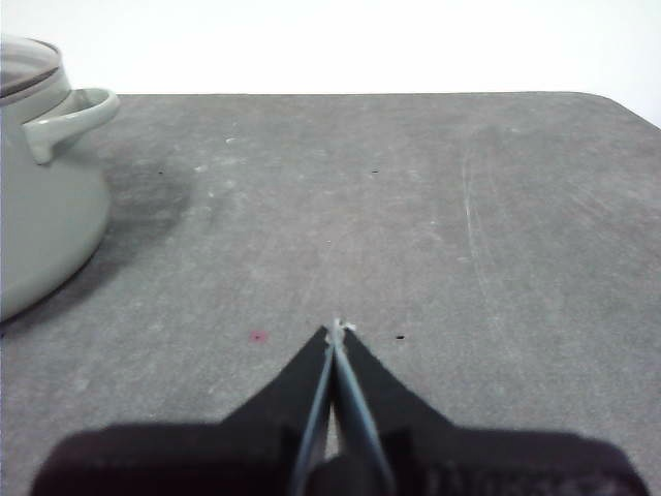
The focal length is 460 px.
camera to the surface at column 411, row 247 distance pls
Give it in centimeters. Approximately 37.4 cm
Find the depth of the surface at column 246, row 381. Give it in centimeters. Approximately 26.6 cm
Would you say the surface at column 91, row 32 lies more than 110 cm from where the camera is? No
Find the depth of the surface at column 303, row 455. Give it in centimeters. Approximately 7.7 cm
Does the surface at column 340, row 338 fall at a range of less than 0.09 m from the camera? No
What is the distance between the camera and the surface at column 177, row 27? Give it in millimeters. Approximately 651 mm
